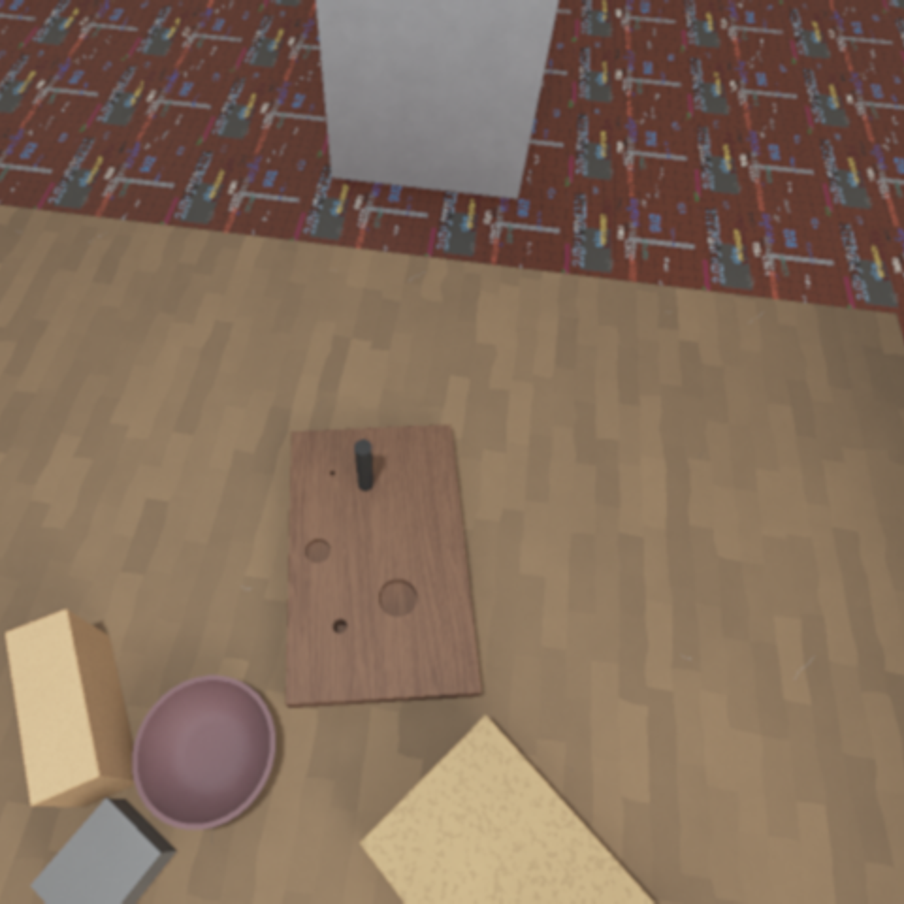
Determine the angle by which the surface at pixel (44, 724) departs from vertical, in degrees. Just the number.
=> 90
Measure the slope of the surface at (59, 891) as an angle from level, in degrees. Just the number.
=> 0
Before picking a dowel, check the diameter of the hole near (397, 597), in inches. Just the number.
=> 1
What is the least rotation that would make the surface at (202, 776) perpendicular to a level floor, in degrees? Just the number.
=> 90
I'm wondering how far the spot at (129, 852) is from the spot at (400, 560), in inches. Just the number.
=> 10
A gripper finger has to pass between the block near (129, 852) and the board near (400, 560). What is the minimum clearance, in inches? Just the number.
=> 4
